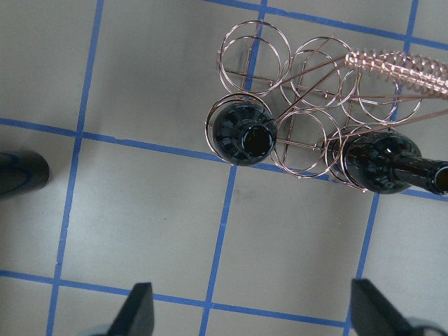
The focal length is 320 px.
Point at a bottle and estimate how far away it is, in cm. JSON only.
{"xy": [245, 132], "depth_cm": 25.6}
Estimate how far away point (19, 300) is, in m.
0.511
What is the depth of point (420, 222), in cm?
53.0
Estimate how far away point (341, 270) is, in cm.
53.0
